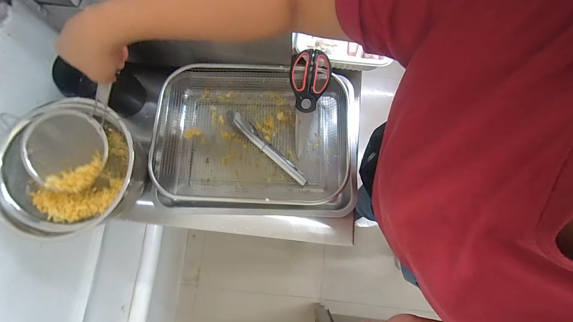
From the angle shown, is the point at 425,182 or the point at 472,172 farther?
the point at 425,182

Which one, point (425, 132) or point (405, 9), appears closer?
point (405, 9)

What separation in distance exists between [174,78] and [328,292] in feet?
3.756

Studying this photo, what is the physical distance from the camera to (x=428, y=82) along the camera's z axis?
0.658 feet

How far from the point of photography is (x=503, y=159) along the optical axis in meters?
0.179

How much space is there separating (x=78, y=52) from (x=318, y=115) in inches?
15.77

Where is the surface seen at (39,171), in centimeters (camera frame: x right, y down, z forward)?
(-42.1, 1.8, 42.6)

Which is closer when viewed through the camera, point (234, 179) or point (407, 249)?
point (407, 249)

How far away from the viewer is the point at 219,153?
20.99 inches

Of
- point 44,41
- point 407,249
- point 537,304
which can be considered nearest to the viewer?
point 537,304

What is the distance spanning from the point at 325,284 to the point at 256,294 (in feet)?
1.099

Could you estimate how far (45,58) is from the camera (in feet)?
1.578

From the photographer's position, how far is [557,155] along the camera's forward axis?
15.4cm

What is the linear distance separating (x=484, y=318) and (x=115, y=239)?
36.71 inches

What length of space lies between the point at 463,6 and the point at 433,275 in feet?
0.773

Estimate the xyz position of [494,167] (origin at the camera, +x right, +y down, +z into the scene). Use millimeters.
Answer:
(154, 5, 185)

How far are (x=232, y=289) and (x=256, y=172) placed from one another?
893 millimetres

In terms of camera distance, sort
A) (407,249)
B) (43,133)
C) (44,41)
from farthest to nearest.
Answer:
(44,41) > (43,133) > (407,249)

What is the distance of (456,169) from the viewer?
0.208 metres

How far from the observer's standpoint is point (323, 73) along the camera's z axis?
502 millimetres

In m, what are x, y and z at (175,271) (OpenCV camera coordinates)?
(-0.512, 0.508, 1.150)

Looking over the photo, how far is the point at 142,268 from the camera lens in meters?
0.837

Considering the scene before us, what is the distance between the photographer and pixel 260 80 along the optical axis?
0.526 m
